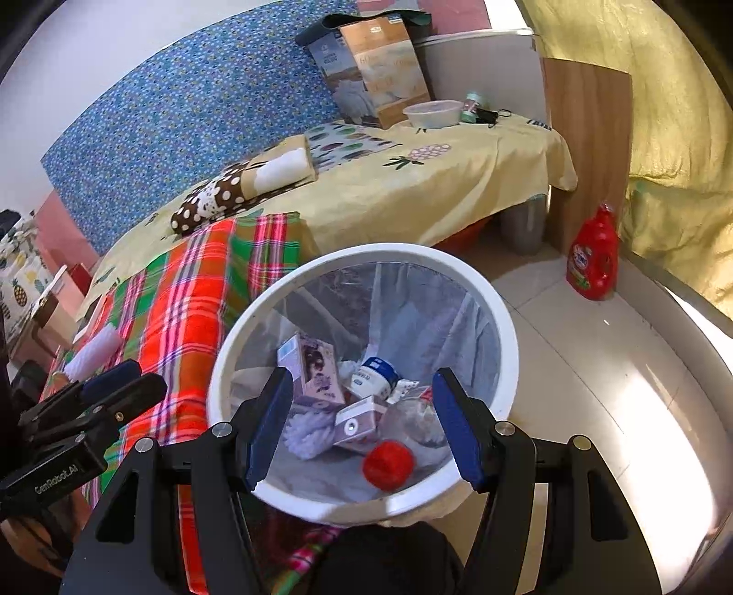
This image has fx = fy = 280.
distance from camera to the red cap at (388, 465)? In cm, please. No need to be exact. Tell me briefly. Don't guess: give "N/A" if it isn't shown. Roughly 15 centimetres.
How much further away from here is the spot at (144, 223) than the spot at (553, 313)? In cm, please. No need to be exact. Tell me briefly. The spot at (144, 223) is 42 centimetres farther back.
